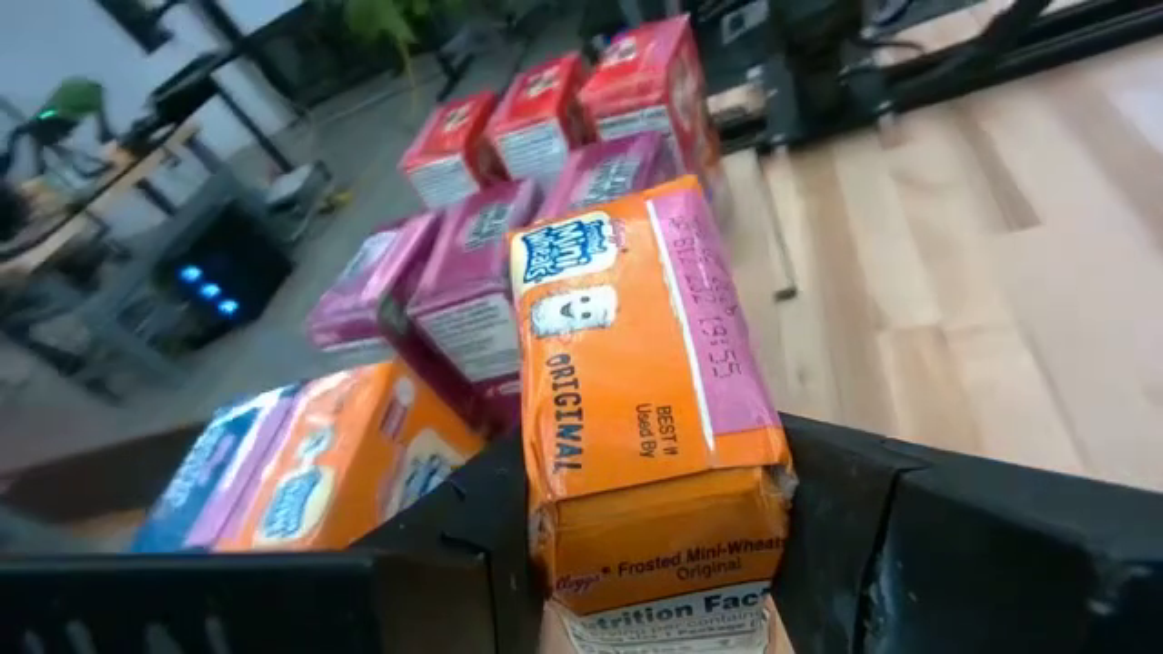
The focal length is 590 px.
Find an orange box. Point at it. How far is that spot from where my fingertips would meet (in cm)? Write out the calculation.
Where the fingertips would meet: pixel (641, 435), depth ≈ 11.0 cm
Orange box: pixel (635, 400), depth ≈ 8.1 cm
Forward = object depth - fingertip depth = 8.1 - 11.0 = -2.9 cm
Right of the fingertips ≈ -0.3 cm
Down from the fingertips ≈ -1.0 cm
Distance = √(forward² + right² + down²) = √((-2.9)² + (-0.3)² + (-1.0)²) = 3.1 cm
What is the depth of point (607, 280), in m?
0.09
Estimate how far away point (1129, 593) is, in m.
0.04
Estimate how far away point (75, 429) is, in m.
2.88
